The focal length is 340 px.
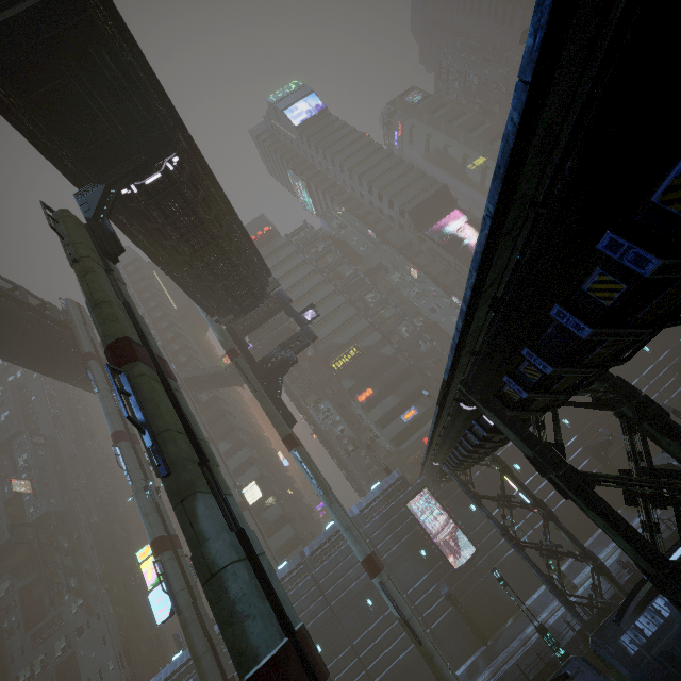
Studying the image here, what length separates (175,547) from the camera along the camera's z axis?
2303cm

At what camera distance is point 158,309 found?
65.8m

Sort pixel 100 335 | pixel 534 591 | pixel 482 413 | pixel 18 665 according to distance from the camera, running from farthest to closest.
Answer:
pixel 18 665
pixel 534 591
pixel 100 335
pixel 482 413

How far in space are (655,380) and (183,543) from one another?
8327 cm

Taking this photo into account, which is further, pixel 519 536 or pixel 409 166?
pixel 409 166

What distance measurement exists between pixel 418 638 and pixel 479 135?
89764mm

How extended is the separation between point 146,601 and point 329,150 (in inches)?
3396

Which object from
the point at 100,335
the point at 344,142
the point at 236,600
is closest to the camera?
the point at 236,600

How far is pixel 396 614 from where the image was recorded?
18.7 meters

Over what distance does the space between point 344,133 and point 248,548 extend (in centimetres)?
8005

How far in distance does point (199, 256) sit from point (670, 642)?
82.1 ft

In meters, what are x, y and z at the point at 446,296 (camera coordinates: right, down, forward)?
(17.23, -7.19, 55.41)

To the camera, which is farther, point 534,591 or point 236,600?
point 534,591

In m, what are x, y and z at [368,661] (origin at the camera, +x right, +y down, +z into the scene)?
(2.29, 26.03, 27.62)

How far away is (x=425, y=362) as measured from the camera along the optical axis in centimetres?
4919

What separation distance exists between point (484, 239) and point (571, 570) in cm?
3358

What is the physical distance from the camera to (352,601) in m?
29.7

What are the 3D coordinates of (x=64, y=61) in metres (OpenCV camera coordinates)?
(-10.23, -10.35, 12.62)

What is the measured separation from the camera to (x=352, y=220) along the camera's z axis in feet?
218

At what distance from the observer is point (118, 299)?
477 inches

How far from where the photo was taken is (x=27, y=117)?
13266mm

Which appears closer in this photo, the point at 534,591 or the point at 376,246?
the point at 534,591

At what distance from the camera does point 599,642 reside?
53.0ft
